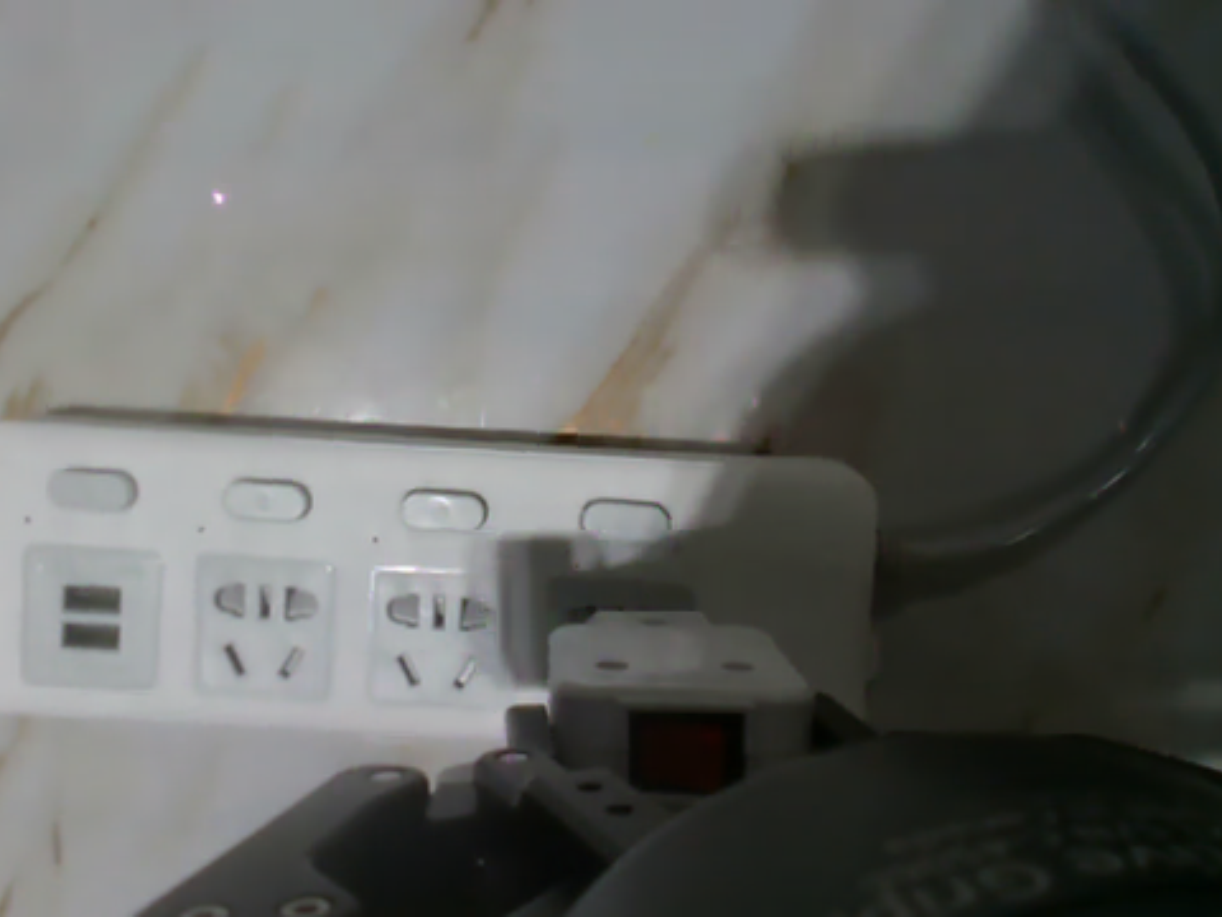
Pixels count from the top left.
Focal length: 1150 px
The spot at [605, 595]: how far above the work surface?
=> Measured up from the work surface, the spot at [605, 595] is at 3.3 cm.
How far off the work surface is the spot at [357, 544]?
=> The spot at [357, 544] is 3.2 cm above the work surface.
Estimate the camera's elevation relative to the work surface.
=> The lens's height over the work surface is 30.2 cm.
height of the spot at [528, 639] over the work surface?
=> Measured up from the work surface, the spot at [528, 639] is at 3.3 cm.
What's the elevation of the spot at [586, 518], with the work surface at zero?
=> The spot at [586, 518] is 3.2 cm above the work surface.
